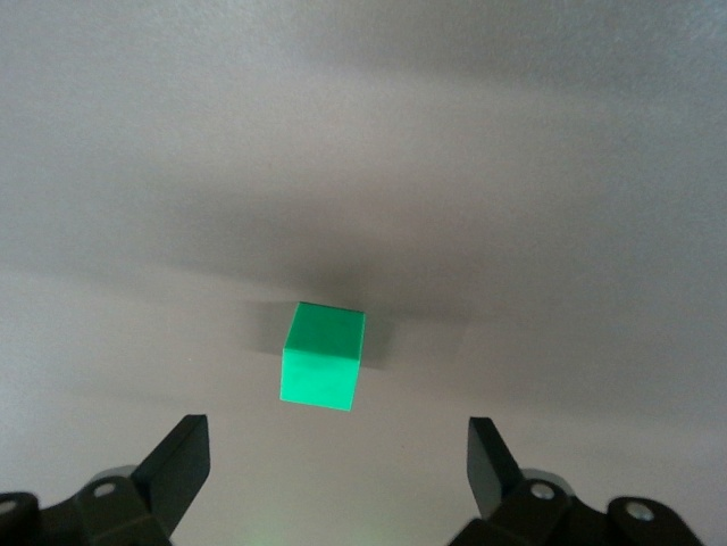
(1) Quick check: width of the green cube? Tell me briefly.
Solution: Approximately 3.5 cm.
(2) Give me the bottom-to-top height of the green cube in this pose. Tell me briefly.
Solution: It's 3.3 cm tall.
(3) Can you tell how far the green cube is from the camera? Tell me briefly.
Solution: 20.0 cm from the camera.
